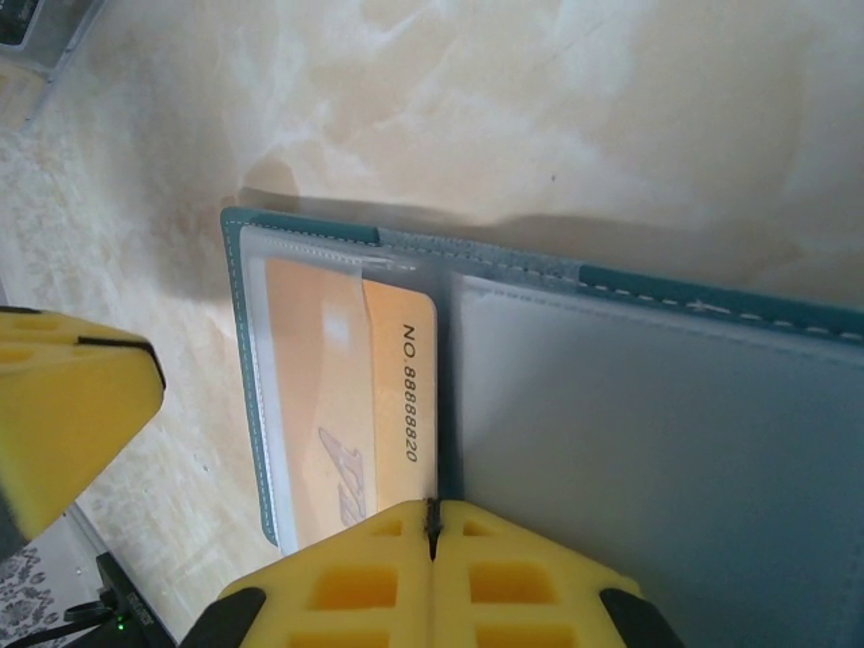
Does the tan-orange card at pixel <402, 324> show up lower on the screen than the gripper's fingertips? No.
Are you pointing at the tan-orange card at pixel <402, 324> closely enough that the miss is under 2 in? yes
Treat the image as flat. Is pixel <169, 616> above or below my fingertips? Pixel <169, 616> appears below the fingertips in the image.
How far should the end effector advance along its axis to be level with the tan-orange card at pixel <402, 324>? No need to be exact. The tan-orange card at pixel <402, 324> is 1 cm ahead.
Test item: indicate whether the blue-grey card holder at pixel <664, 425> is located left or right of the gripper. That's right.
